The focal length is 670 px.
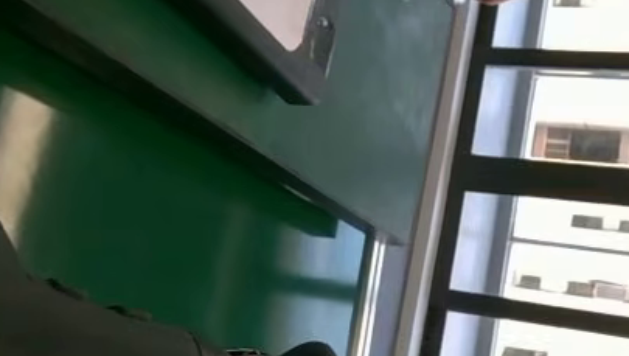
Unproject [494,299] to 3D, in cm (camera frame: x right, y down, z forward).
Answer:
(88.5, 59.4, 316.7)

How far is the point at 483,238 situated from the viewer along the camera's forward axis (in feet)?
10.719

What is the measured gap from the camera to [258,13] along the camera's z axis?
0.403 meters

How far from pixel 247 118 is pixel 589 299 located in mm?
2922

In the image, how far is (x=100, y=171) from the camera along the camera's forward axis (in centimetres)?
40.8

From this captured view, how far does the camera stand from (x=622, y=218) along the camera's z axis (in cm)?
303.9

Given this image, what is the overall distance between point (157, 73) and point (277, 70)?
0.080 metres

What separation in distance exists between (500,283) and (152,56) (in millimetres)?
3024

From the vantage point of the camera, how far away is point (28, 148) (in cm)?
36.7

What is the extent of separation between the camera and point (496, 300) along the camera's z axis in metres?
3.165

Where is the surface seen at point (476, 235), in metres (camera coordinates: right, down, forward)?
(0.816, 0.289, 3.283)

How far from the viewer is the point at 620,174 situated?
3.093 metres

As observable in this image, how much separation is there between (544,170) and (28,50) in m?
3.174

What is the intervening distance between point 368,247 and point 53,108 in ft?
1.410

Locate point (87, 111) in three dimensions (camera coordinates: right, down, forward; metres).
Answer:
(-0.124, -0.036, 0.397)

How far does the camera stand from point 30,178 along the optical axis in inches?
14.53

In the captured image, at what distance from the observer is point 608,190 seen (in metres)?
3.102
